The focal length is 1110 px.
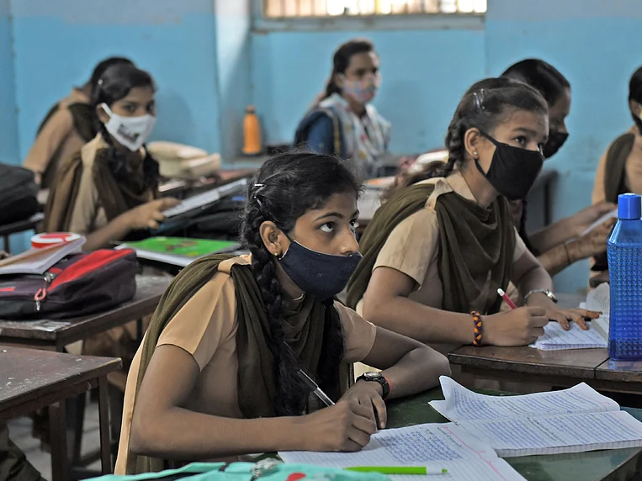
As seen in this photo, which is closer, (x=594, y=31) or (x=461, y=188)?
(x=461, y=188)

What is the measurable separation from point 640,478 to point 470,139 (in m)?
1.04

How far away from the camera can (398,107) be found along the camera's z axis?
6266 mm

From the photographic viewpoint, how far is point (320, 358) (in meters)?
2.23

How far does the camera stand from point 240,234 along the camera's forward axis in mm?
2195

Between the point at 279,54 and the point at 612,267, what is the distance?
445cm

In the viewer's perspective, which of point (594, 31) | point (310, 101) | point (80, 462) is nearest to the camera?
point (80, 462)

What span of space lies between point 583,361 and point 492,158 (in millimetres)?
643

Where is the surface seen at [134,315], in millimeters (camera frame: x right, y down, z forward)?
(-545, 220, 3232)

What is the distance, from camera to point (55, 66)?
265 inches

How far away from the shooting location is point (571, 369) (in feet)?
7.83

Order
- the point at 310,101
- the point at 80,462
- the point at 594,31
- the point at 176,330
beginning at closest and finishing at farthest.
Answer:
the point at 176,330 → the point at 80,462 → the point at 594,31 → the point at 310,101

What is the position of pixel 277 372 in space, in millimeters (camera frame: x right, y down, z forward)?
(-83, 250, 2114)

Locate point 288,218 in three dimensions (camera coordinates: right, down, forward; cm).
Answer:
(-6, -4, 208)

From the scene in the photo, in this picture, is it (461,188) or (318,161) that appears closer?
(318,161)

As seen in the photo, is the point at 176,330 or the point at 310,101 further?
the point at 310,101

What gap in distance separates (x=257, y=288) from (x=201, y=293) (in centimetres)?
11

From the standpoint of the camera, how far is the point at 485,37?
5625 mm

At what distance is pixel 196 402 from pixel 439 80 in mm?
4362

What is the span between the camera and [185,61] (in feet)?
21.1

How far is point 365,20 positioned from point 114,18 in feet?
4.89

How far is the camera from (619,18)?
521 centimetres

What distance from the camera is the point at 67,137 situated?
5712 mm
